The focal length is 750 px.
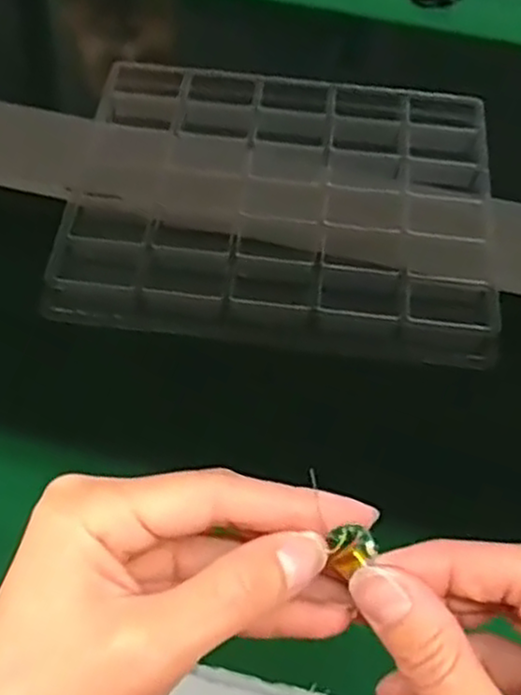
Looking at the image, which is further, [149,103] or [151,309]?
[149,103]

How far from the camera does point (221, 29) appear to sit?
1.277 meters

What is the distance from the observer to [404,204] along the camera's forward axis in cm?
54.0

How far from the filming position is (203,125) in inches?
23.53

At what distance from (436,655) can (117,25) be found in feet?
4.017

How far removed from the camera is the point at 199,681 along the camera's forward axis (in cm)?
36.7

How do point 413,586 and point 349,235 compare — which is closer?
point 413,586

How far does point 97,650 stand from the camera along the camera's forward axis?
0.179 metres

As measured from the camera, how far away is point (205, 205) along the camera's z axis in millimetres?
526

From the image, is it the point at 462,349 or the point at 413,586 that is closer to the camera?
the point at 413,586

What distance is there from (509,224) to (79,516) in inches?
16.26

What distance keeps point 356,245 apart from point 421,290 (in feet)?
0.176

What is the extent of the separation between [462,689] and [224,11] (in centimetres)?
124.5

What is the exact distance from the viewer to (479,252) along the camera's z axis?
512 millimetres

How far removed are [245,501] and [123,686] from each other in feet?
0.190

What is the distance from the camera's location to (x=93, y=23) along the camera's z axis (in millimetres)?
1201

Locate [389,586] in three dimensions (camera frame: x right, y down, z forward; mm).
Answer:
(34, 64, 196)

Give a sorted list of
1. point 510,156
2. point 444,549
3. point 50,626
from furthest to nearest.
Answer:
point 510,156
point 444,549
point 50,626

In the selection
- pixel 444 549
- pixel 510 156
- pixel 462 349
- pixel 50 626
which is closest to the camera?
pixel 50 626

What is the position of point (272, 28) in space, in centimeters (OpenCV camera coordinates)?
(1.8, -50.0, 123.0)

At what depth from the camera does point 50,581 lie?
19.1cm

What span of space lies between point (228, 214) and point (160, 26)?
87.2 centimetres

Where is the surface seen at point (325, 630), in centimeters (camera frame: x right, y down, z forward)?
(1.9, 8.3, 21.4)
